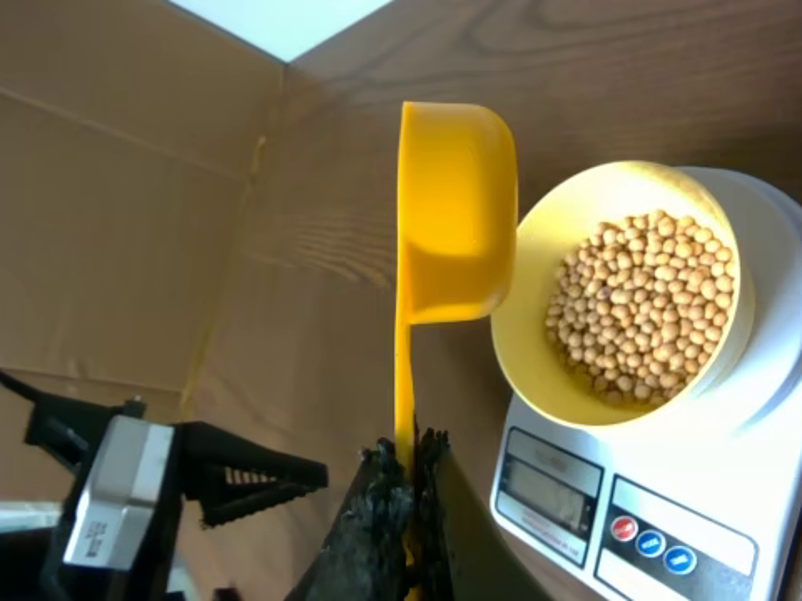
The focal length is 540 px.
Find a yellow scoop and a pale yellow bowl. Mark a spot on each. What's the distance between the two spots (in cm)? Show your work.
Yellow scoop: at (456, 217), depth ≈ 11.1 cm
Pale yellow bowl: at (617, 191), depth ≈ 25.5 cm
Difference across the image ≈ 9.8 cm
Depth difference = 25.5 − 11.1 = 14.4 cm
Straight-line distance = √(difference across the image² + depth difference²) = √(9.8² + 14.4²) = 17.4 cm
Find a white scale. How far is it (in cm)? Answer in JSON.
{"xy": [657, 515], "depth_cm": 25.3}
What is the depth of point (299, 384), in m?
0.614
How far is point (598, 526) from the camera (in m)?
0.276
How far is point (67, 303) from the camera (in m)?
0.805
